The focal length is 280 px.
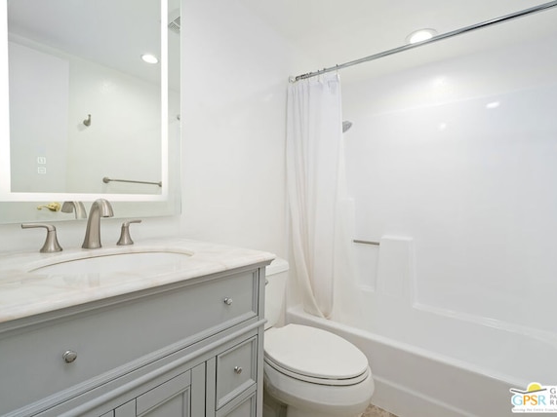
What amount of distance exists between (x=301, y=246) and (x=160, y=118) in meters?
1.11

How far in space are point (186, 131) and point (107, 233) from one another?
0.57 m

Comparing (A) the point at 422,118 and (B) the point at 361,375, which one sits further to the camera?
(A) the point at 422,118

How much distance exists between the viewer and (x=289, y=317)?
1904 mm

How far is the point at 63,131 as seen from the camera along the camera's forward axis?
3.41ft

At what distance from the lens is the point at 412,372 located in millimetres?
1437

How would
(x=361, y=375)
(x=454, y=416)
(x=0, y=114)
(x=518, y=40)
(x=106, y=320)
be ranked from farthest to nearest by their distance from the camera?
1. (x=518, y=40)
2. (x=454, y=416)
3. (x=361, y=375)
4. (x=0, y=114)
5. (x=106, y=320)

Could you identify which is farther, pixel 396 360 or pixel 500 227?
pixel 500 227

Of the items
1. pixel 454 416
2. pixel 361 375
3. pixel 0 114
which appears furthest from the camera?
pixel 454 416

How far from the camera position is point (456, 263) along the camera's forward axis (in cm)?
200

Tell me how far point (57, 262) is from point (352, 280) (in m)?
1.48

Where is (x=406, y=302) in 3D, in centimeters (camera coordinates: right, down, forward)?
(97, 72, 213)

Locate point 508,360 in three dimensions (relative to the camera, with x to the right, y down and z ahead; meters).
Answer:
(1.39, 0.92, 1.67)

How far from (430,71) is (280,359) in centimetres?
226

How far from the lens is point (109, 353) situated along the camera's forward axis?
628 millimetres

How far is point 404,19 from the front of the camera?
165 centimetres

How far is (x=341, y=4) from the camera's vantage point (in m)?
1.55

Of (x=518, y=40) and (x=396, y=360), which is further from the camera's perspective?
(x=518, y=40)

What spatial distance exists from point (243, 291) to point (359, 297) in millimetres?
1093

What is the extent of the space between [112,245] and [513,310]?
232cm

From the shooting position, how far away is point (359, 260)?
2.41 m

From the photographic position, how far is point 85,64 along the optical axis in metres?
1.09

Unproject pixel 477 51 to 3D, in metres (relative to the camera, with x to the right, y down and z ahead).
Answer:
(1.40, -1.10, 1.95)
